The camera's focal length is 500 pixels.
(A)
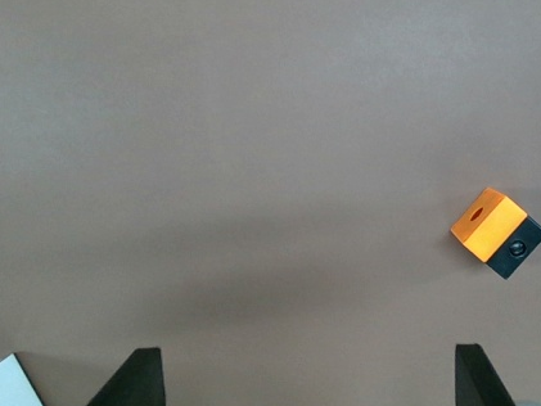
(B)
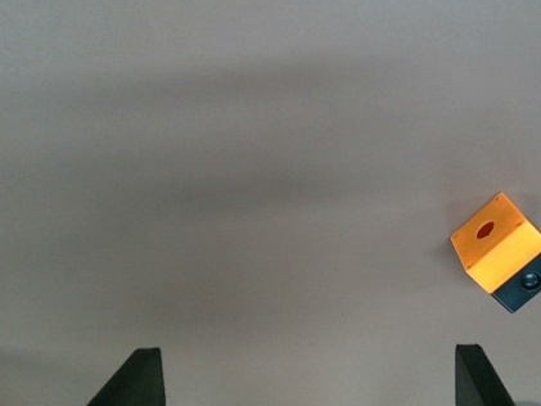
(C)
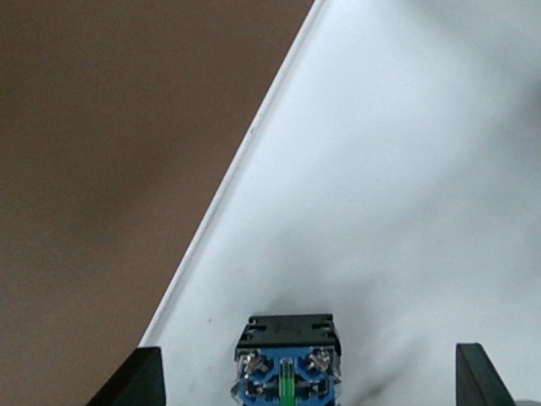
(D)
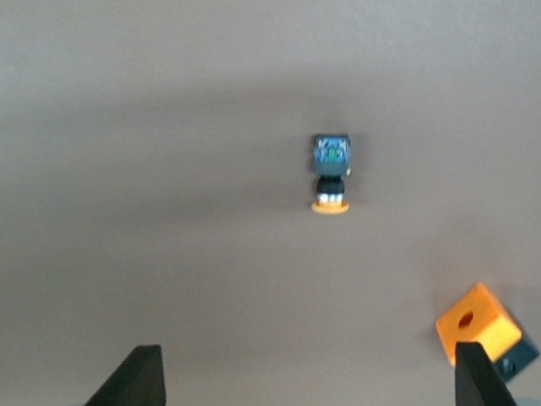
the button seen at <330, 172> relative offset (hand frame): 0 centimeters right / 2 centimeters up / 34 centimeters forward
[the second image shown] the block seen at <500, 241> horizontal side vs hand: right
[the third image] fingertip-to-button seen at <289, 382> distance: 2 centimeters
